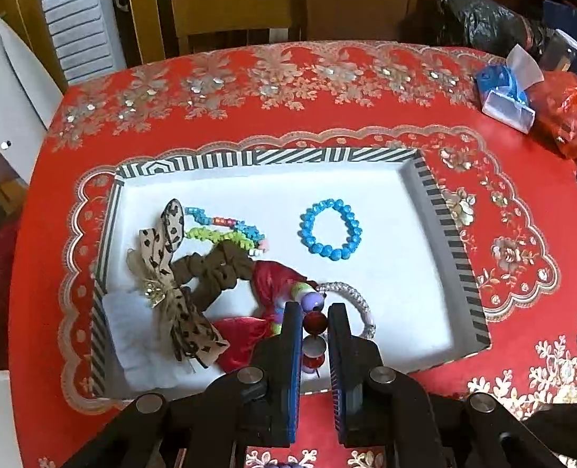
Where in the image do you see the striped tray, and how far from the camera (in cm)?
[443, 229], 30.1 cm

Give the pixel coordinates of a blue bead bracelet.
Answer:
[332,229]

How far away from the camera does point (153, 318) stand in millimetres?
232

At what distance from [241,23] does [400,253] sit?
0.83 metres

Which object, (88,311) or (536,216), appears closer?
(88,311)

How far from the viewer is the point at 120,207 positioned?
0.30 metres

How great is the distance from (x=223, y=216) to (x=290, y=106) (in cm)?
19.5

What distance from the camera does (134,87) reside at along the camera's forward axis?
43.3cm

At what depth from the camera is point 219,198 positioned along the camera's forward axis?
32.7cm

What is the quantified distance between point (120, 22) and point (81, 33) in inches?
7.40

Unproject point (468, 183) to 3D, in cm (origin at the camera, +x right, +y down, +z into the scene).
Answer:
(23.1, -6.6, 37.0)

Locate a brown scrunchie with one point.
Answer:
(210,271)

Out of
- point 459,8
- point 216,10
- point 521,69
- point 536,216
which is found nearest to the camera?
point 536,216

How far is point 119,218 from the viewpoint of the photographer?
299mm

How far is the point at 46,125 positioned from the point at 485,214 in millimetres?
897

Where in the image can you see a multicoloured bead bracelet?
[310,303]

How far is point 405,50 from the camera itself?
1.785 feet

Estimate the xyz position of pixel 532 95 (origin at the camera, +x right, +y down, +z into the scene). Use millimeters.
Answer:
(423, -248, 414)

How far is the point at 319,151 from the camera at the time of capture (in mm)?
324

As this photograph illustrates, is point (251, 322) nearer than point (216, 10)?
Yes

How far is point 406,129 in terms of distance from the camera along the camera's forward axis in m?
0.41

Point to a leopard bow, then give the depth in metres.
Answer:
[169,292], 0.247 metres
